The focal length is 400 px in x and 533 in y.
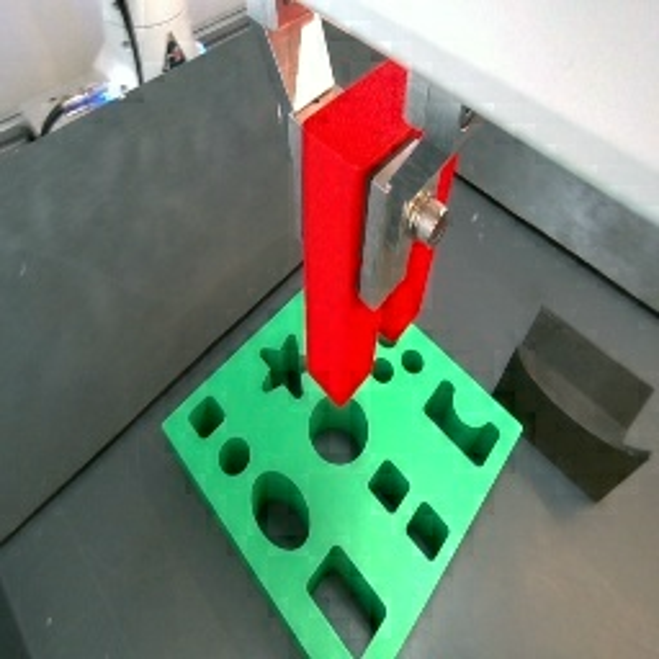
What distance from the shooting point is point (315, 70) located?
0.13 m

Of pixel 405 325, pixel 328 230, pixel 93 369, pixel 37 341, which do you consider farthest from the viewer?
pixel 93 369

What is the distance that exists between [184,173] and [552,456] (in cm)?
43.4

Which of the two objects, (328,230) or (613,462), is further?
(613,462)

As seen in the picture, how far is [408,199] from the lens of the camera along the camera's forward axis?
11.6 centimetres

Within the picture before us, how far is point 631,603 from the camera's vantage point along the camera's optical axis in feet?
1.13

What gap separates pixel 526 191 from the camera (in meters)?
0.57

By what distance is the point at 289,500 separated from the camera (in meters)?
0.37

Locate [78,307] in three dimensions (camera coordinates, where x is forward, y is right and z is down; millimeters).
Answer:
(360, -219, -17)

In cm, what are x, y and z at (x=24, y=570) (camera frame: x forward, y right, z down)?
(34.4, -25.6, 15.4)

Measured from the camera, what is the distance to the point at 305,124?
0.13 m

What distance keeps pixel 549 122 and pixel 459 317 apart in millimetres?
443

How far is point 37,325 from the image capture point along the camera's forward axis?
13.27 inches

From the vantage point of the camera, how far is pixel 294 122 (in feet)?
0.42

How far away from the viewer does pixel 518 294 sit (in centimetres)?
51.2

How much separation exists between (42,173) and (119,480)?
0.21m

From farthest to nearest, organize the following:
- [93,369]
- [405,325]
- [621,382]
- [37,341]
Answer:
[621,382]
[93,369]
[37,341]
[405,325]

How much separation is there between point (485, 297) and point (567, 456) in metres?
0.18

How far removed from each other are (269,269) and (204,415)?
0.557 feet

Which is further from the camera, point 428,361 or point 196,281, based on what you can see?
point 196,281

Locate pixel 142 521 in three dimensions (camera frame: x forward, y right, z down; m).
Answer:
(0.366, -0.164, 0.130)

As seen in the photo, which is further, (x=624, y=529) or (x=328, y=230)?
(x=624, y=529)

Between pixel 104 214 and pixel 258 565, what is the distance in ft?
0.89
